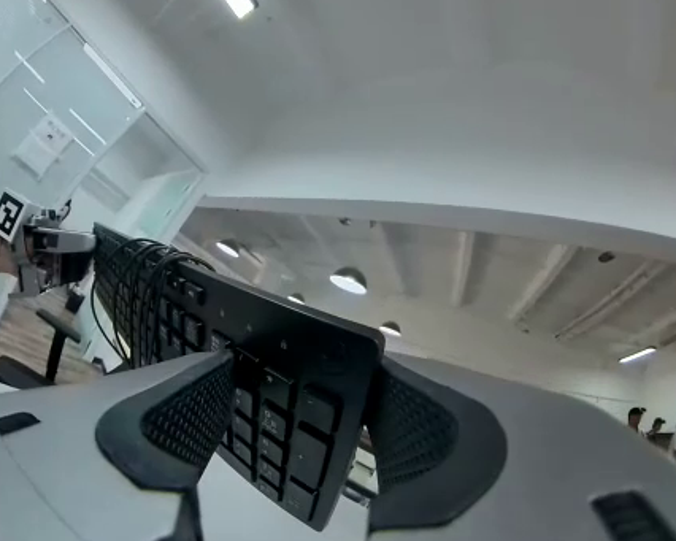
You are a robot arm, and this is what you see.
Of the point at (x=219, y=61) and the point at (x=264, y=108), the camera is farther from the point at (x=264, y=108).
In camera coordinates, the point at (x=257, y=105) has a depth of 243 centimeters.
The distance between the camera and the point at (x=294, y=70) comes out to 202 centimeters.
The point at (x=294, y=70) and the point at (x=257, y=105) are 69 centimeters apart.
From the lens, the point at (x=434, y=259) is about 461 centimeters away.
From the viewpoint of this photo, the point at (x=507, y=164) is 118 centimeters away.
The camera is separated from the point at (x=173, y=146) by 185 centimeters.
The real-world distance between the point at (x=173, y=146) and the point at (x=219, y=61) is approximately 120 centimeters.
